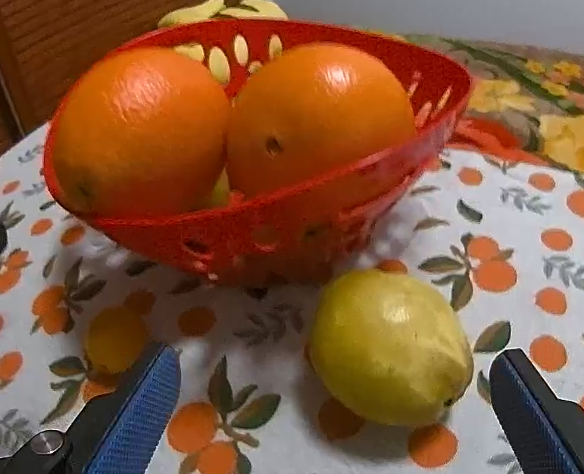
I'd like the distance from the camera to the surface at x=556, y=241. Tell me briefly.
9.9 inches or so.
Distance from camera to the surface at x=213, y=416: does it exceed 5 inches? (Y/N)
Y
quick check: the surface at x=439, y=219 or the surface at x=453, y=16 closer to cam? Tell me briefly.
the surface at x=439, y=219
For this image, determine the depth of the surface at x=489, y=80. Tell me briefly.
40.6 inches.
What's the z-distance of the surface at x=551, y=0 from the camera? Answer in a sentence.
It's 61.1 inches away.
What's the distance to the surface at x=338, y=207 from the camera position? Answer in a sentence.
Its depth is about 6.6 inches.
